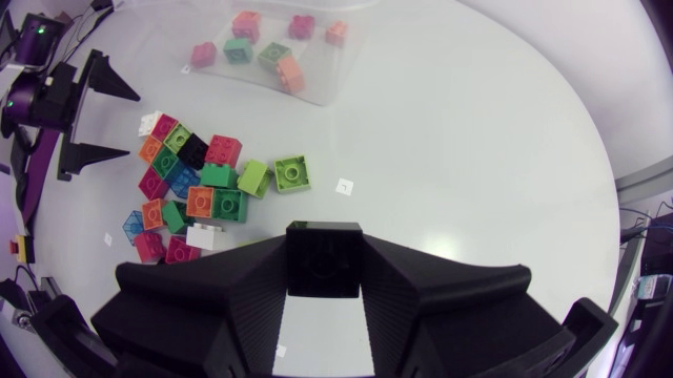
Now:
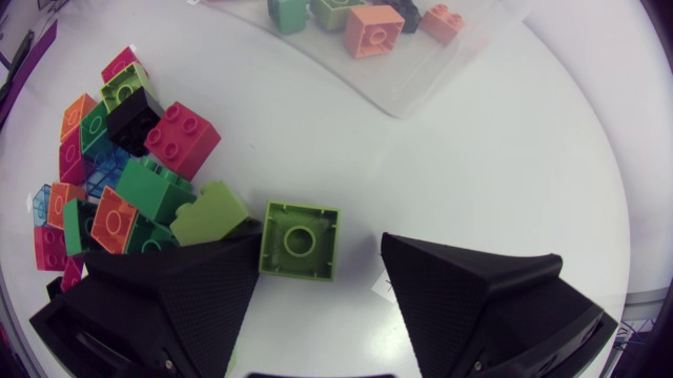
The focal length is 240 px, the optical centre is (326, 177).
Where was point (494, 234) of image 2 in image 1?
[402, 145]
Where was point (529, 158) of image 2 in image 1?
[423, 92]
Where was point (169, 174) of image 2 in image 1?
[227, 165]
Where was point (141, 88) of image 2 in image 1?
[193, 134]
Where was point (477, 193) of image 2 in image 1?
[382, 126]
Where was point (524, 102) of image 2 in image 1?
[416, 56]
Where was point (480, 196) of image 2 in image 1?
[384, 127]
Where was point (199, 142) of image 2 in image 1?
[234, 149]
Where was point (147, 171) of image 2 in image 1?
[216, 168]
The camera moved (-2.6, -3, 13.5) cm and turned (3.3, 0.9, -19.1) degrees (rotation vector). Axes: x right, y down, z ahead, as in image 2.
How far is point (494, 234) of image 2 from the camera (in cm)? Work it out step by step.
Match in image 1: (402, 145)
Lens distortion: too large to triangulate
Depth ≈ 12.8 cm
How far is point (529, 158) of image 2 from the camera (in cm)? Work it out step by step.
Match in image 1: (423, 92)
Lens distortion: too large to triangulate
Depth ≈ 14.9 cm
